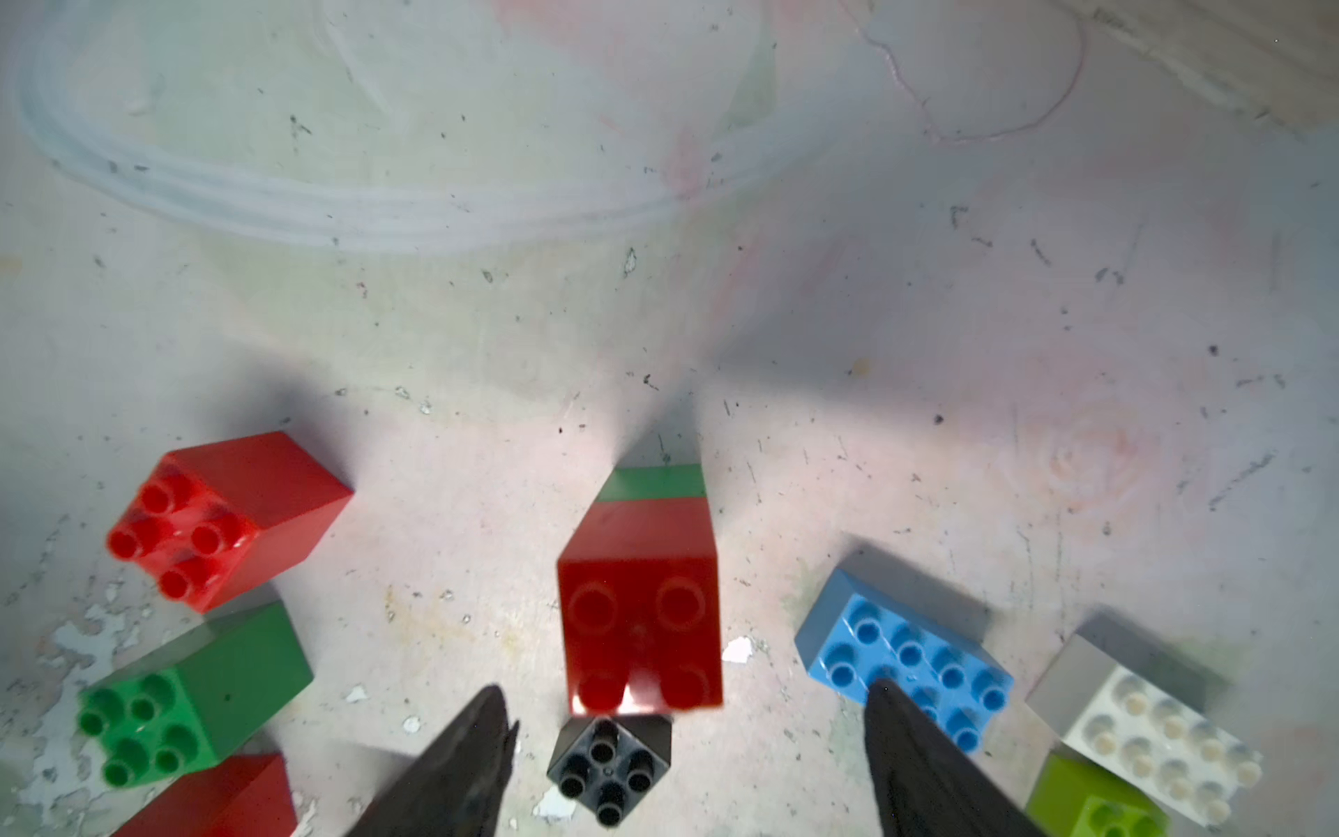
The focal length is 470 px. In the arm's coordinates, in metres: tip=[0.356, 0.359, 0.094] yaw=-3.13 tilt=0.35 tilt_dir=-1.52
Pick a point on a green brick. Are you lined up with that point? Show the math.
Green brick: at (1085, 803)
Where the gripper would land: (679, 702)
Error right in the picture: about 0.145 m
Error up in the picture: about -0.081 m
Picture right, in the arm's axes = (cos(yaw), sin(yaw)) = (cos(-3.13), sin(-3.13)) = (-1.000, -0.012)
Picture up, in the arm's axes = (-sin(yaw), cos(yaw)) = (0.012, -1.000)
Move = error right * picture right + error up * picture up = 0.145 * (-1.000, -0.012) + (-0.081) * (0.012, -1.000) = (-0.146, 0.079) m
Target = tip + move = (0.356, 0.359) + (-0.146, 0.079) = (0.210, 0.438) m
Length of the move = sqrt((-0.146)^2 + 0.079^2) = 0.166 m
Lined up (within 0.02 m)? 0.166 >= 0.02, so no
